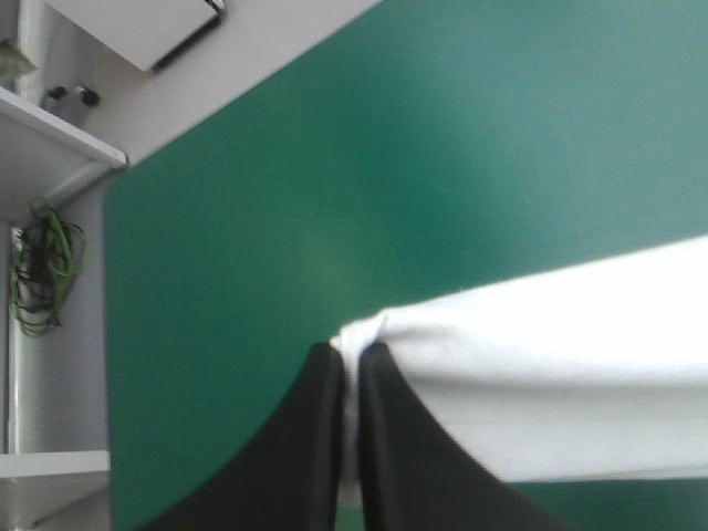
Input: For this image, is the T-shirt seen at [553, 365] less than 0.2 m away from the camera? Reply YES or NO.
Output: YES
Input: The point at [178, 115] vs the point at [388, 356]: is the first one farther from the camera? Reply YES or NO.
Output: YES
Input: Does the camera see the point at [43, 97] from a shorter distance than the point at [38, 208]? Reply YES or NO.
Output: NO
